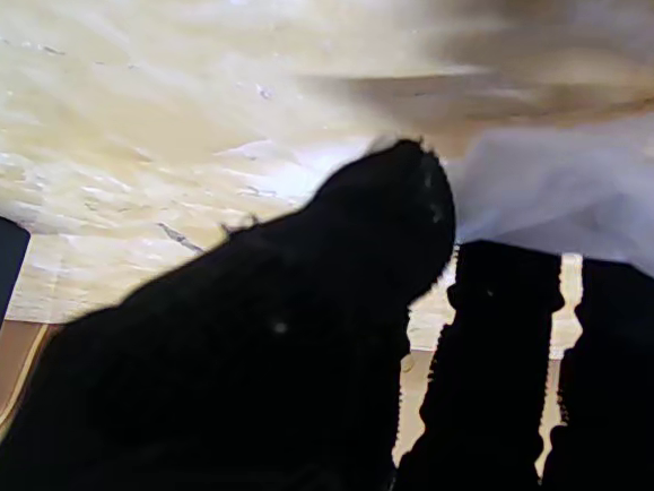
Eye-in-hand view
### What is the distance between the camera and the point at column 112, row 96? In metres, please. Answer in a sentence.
The point at column 112, row 96 has a depth from the camera of 0.153 metres.

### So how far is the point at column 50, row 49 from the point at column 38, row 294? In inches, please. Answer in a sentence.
The distance from the point at column 50, row 49 to the point at column 38, row 294 is 13.3 inches.

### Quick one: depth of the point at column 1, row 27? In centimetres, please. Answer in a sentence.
The point at column 1, row 27 has a depth from the camera of 13.3 centimetres.

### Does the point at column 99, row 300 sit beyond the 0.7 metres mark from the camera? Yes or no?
No

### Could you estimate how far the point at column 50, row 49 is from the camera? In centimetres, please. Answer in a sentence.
The estimated depth of the point at column 50, row 49 from the camera is 13.8 centimetres.

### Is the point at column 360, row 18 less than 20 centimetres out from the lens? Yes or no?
Yes

